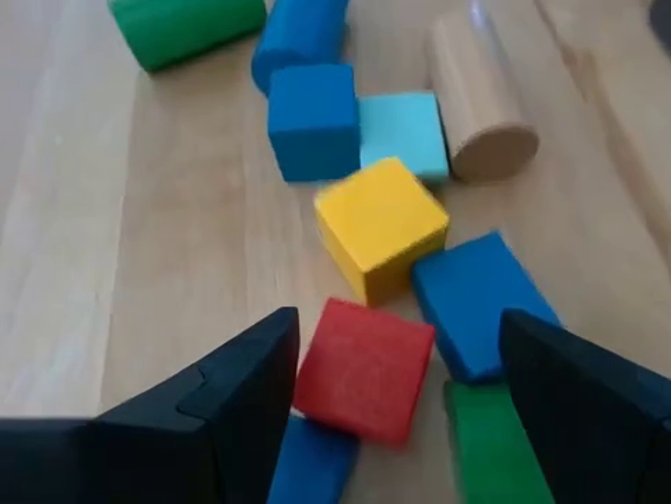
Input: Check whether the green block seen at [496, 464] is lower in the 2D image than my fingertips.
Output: Yes.
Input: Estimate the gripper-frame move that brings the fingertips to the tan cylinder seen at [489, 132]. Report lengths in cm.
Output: Shift 3.1 cm right, 4.3 cm up and 5.3 cm forward.
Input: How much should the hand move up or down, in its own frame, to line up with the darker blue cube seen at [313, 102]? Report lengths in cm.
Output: Go 5.2 cm up.
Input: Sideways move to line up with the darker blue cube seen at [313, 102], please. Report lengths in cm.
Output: 2.5 cm left.
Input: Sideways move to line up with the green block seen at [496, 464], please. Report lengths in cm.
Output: 2.3 cm right.
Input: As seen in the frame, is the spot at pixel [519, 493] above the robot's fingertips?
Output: No.
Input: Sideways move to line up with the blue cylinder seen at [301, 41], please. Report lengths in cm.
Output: 3.2 cm left.
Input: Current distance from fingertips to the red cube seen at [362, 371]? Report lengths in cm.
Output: My estimate: 1.3 cm.
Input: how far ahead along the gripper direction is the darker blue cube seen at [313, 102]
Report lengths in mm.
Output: Roughly 64 mm.
